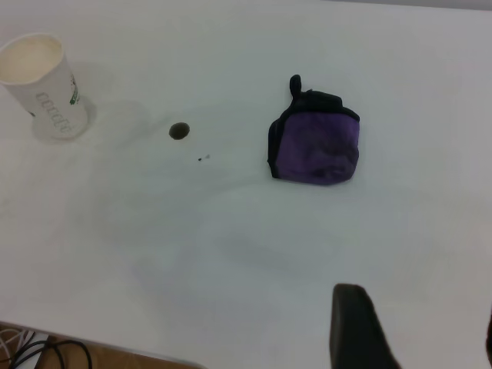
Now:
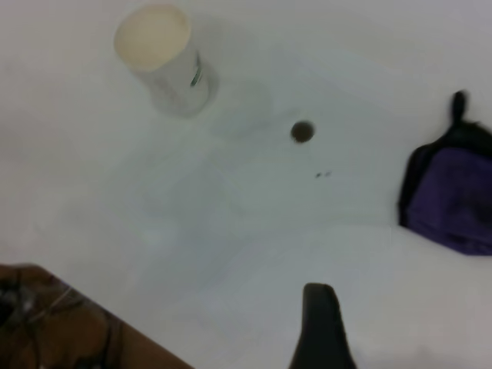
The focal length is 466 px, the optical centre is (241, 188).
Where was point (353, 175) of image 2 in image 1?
[228, 153]
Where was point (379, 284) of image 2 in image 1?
[269, 225]
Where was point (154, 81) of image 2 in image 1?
[36, 97]
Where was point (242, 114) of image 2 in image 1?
[123, 129]
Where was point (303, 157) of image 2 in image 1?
[184, 149]
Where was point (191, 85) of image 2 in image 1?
[71, 103]
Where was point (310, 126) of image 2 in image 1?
[185, 126]
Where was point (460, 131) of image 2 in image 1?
[300, 100]
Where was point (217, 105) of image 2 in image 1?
[98, 126]
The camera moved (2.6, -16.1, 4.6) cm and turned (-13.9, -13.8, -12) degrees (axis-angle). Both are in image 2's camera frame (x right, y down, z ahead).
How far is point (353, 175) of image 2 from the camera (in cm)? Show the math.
Match in image 1: (228, 153)
Lens distortion: small
Without the rotation = (228, 153) rotated by (13.9, 13.8, 12) degrees = (365, 43)
Disparity in y = 43 - 175 = -132 px
Pixels from centre = 43 - 188 = -145 px
Depth = (focal length · move down - pixels from centre · move ahead) / disparity = (466 · (-16.1) - (-145) · 4.6) / (-132) = (-7502.6 - (-667)) / (-132) = -6835.6 / (-132) = 51.8 cm
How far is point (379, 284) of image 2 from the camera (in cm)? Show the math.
Match in image 1: (269, 225)
Lens distortion: small
Without the rotation = (269, 225) rotated by (13.9, 13.8, 12) degrees = (389, 128)
Disparity in y = 128 - 284 = -156 px
Pixels from centre = 128 - 188 = -60 px
Depth = (focal length · move down - pixels from centre · move ahead) / disparity = (466 · (-16.1) - (-60) · 4.6) / (-156) = (-7502.6 - (-276)) / (-156) = -7226.6 / (-156) = 46.3 cm
